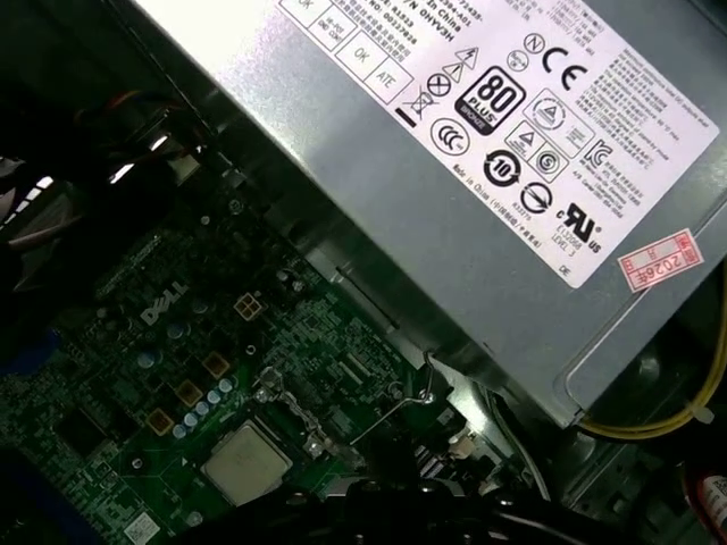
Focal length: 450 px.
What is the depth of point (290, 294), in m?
0.220
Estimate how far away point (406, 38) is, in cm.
8.3
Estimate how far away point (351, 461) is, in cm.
21.5
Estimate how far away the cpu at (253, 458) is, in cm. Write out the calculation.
Physical span ≈ 3.3 cm
Endpoints: (220, 491), (272, 441)
Span in pixels = sqrt((272 - 220)^2 + (491 - 441)^2) = 72 px
Distance from the camera = focal length * physical span / span in pixels = 450 * 3.3 / 72 = 20.6 cm
